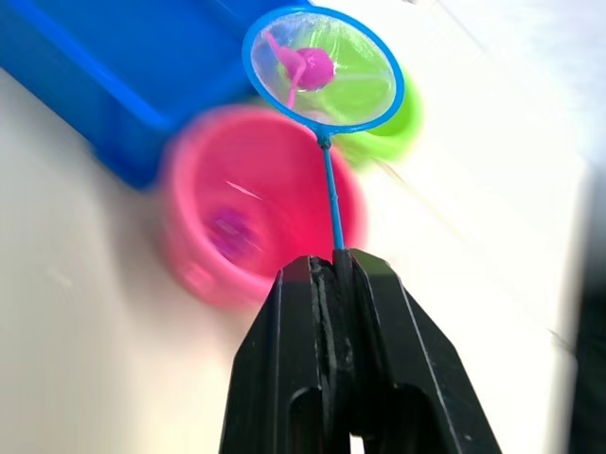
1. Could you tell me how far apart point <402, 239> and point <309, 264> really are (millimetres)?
Around 270 millimetres.
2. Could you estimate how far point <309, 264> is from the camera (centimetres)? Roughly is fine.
8 centimetres or so.
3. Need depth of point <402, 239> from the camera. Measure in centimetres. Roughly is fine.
Its depth is about 34 centimetres.
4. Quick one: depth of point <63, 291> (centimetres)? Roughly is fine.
21 centimetres from the camera.
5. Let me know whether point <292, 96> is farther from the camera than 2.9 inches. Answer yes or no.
yes
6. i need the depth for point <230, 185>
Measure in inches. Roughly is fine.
About 10 inches from the camera.
